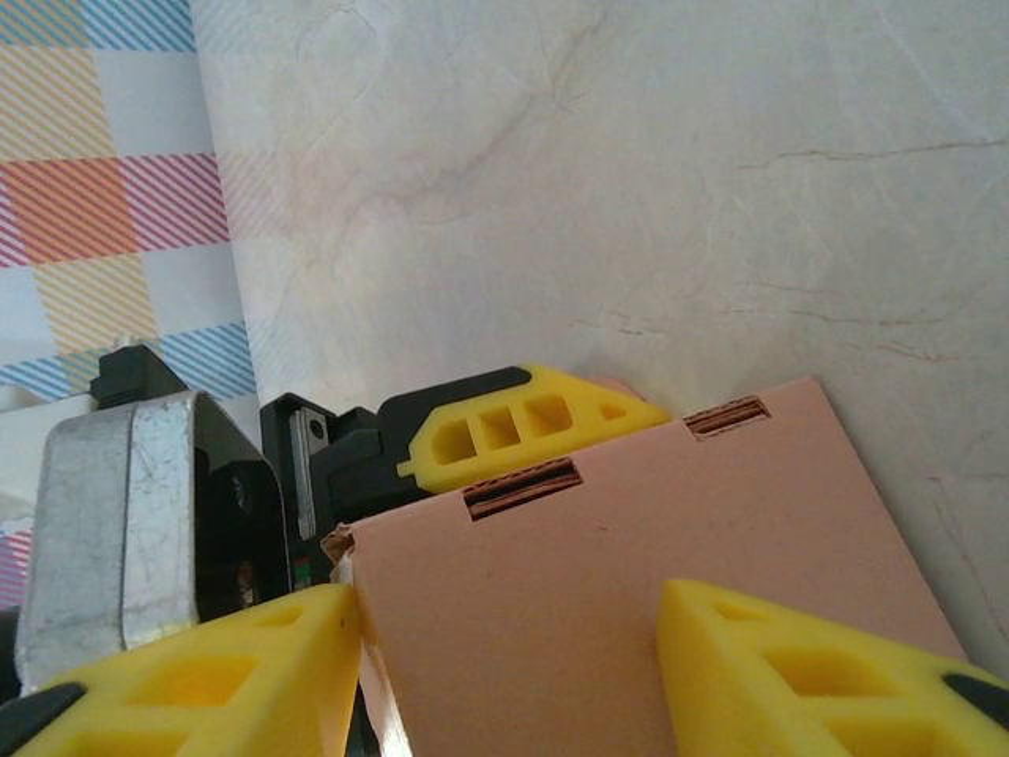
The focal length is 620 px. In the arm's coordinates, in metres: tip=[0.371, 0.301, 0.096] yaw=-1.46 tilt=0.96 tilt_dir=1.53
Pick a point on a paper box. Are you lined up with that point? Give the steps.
Paper box: pixel (631, 536)
Going straight down, the gripper lands at: (507, 614)
Error right in the image ≈ 0.003 m
Error up in the image ≈ 0.006 m
Image right, in the arm's axes = (cos(yaw), sin(yaw)) = (cos(-1.46), sin(-1.46)) = (0.111, -0.994)
Image up, in the arm's axes = (-sin(yaw), cos(yaw)) = (0.994, 0.111)
Move = error right · image right + error up · image up = 0.003 · (0.111, -0.994) + 0.006 · (0.994, 0.111) = (0.006, -0.002) m
Goal = tip + move = (0.371, 0.301) + (0.006, -0.002) = (0.377, 0.299) m
Length of the move = √(0.006² + (-0.002)²) = 0.006 m
Lined up (within 0.02 m)? 0.006 < 0.02, so yes
